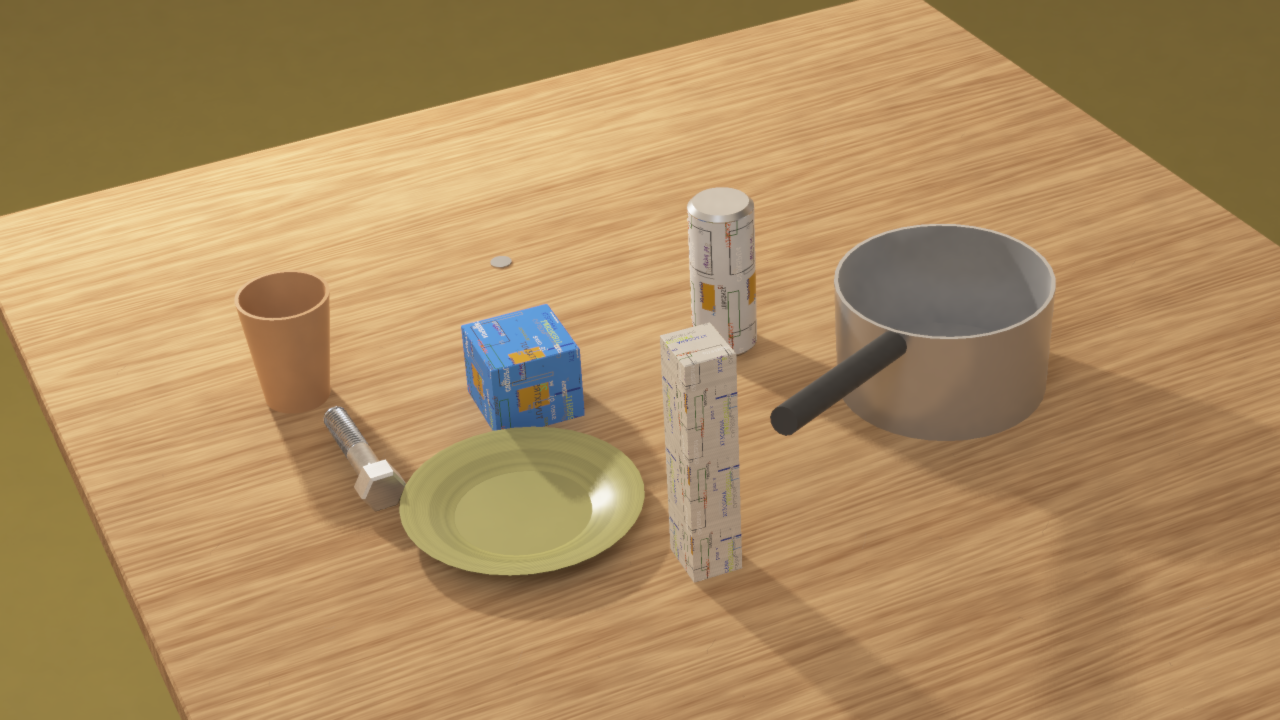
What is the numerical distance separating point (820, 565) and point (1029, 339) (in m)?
0.25

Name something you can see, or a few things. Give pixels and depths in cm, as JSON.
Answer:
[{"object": "can", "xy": [723, 265], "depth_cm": 179.3}, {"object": "plate", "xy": [521, 500], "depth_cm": 169.2}]

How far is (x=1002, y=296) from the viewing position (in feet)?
6.00

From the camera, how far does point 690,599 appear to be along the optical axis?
159.3 centimetres

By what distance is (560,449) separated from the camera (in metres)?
1.73

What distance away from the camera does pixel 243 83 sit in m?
4.18

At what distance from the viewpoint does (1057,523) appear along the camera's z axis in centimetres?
164.5

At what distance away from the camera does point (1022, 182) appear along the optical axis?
2065mm

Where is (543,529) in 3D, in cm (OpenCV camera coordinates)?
(-7.1, 12.4, 166.2)

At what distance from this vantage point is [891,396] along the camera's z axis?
1.73 m

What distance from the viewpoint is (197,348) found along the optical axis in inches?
74.67

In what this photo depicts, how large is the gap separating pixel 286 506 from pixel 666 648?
336mm

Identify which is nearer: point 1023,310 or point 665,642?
point 665,642

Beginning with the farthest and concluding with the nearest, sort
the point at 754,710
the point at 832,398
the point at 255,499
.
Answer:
the point at 255,499, the point at 832,398, the point at 754,710

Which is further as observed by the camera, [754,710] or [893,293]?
[893,293]

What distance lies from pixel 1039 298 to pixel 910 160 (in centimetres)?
35.6

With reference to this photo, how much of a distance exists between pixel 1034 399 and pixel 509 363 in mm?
407

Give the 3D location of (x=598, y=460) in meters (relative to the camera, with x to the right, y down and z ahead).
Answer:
(-0.031, 0.076, 1.715)
